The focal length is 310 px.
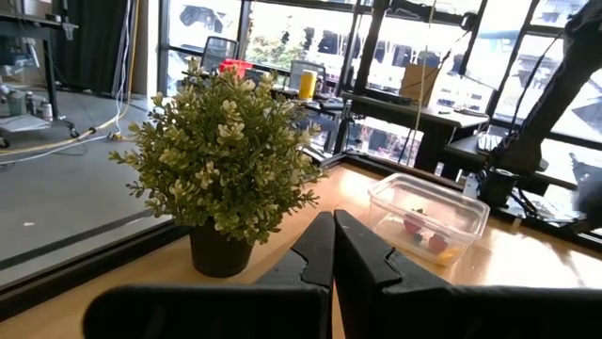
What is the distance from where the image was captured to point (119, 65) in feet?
12.21

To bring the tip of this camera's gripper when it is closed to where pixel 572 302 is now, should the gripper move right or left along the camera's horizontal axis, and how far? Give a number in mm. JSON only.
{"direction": "right", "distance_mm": 20}

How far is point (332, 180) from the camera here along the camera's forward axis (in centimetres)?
68.4

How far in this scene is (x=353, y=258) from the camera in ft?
0.24

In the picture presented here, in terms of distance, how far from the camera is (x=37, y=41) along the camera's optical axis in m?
3.37

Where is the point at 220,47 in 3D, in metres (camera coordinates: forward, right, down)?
(3.627, -0.998, -1.499)

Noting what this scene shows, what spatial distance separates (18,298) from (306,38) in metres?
3.53

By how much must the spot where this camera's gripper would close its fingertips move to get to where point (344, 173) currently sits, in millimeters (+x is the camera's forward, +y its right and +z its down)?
(632, 89, -17)

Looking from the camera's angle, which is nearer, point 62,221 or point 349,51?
point 62,221

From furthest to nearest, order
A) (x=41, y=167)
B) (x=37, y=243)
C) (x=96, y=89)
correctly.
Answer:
(x=96, y=89) → (x=41, y=167) → (x=37, y=243)

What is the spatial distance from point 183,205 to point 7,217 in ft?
7.49

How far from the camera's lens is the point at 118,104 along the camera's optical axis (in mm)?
4069

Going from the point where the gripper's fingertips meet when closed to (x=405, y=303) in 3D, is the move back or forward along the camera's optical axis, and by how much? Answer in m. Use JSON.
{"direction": "back", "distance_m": 0.064}

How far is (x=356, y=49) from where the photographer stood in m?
3.27

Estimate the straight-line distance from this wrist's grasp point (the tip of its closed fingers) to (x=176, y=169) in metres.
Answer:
0.17

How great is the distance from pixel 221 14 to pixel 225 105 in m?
4.16

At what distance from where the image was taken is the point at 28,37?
2662 millimetres

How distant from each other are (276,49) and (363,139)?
5.042 ft

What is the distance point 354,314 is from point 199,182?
189mm

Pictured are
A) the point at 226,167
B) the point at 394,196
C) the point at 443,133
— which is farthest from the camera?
the point at 443,133

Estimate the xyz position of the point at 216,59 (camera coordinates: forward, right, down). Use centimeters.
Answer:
(367.9, -105.7, -137.1)

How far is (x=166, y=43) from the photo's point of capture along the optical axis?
13.667 feet

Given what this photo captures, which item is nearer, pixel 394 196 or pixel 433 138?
pixel 394 196

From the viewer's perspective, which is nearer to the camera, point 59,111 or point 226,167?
point 226,167

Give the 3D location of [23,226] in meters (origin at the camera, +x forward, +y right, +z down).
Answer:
(1.735, -1.613, 0.308)

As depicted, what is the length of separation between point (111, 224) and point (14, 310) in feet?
6.38

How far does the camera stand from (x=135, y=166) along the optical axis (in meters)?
0.27
